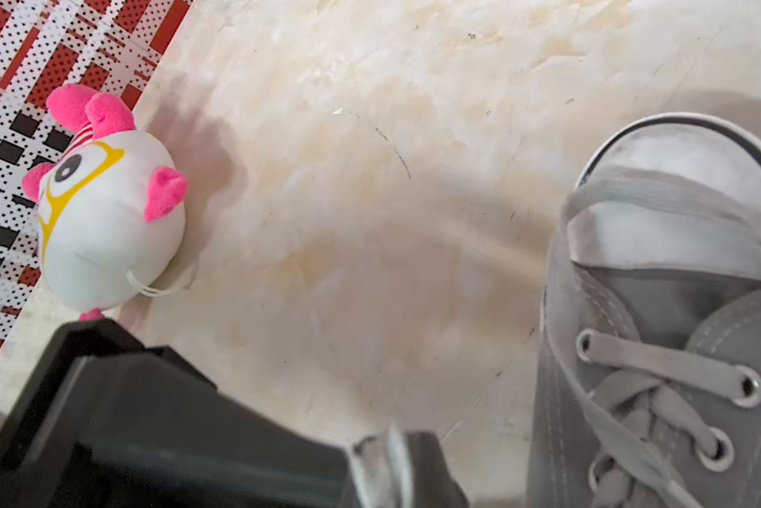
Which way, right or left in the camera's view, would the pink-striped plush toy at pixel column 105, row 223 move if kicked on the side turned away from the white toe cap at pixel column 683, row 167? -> Right.
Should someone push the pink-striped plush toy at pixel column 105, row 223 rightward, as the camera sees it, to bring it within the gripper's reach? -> Yes.
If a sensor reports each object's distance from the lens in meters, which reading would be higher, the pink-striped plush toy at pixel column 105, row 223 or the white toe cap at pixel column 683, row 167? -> The pink-striped plush toy.
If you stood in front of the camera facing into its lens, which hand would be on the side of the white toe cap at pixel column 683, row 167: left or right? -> Left.
